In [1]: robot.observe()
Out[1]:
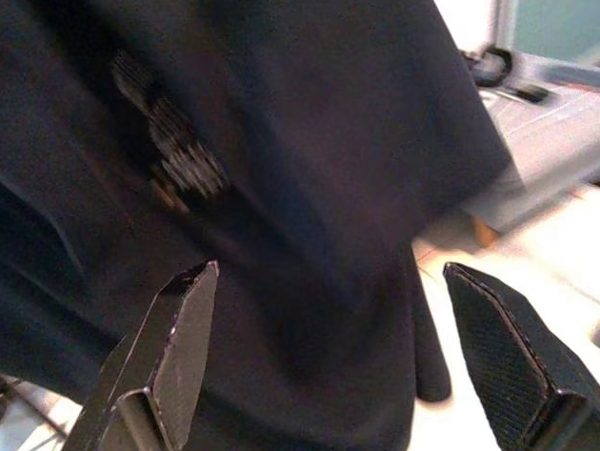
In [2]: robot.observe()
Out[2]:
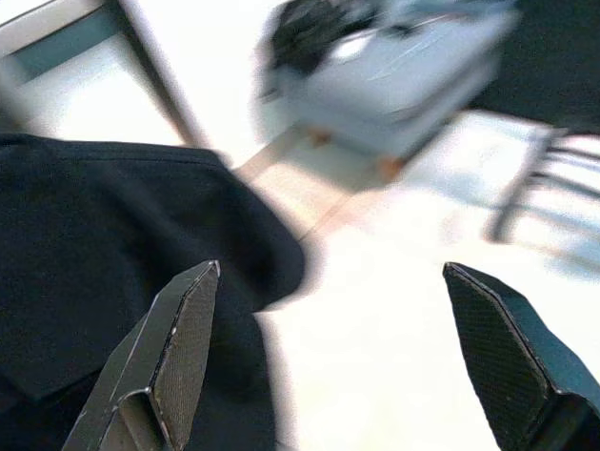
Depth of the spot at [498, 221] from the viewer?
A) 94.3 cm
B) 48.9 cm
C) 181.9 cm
A)
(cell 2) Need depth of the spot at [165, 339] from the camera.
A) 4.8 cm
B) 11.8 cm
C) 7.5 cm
C)
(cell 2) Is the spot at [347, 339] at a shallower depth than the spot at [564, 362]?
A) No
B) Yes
A)
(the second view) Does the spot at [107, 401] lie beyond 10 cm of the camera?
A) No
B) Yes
A)
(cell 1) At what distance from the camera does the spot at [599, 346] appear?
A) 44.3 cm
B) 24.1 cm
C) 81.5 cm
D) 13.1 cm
C)
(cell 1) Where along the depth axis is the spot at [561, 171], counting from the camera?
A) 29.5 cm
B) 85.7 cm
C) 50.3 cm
B)
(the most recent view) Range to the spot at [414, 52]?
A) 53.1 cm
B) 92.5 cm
B)
